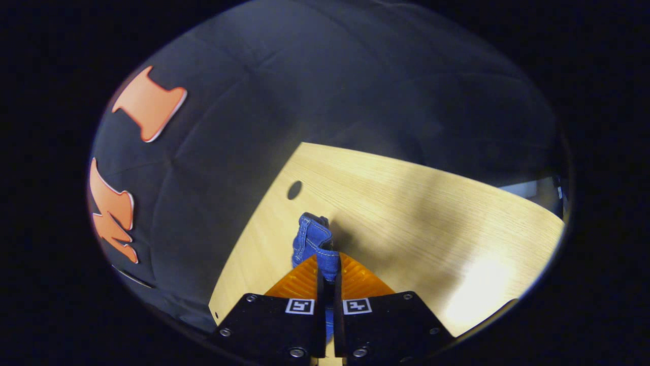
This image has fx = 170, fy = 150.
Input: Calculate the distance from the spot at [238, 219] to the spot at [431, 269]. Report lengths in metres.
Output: 0.516
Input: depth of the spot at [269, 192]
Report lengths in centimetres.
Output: 47.4
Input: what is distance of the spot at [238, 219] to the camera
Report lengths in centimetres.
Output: 46.1
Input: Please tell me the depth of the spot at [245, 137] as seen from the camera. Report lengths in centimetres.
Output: 38.2
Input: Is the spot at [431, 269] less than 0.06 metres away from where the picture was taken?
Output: no
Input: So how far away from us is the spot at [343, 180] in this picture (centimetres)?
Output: 29.2
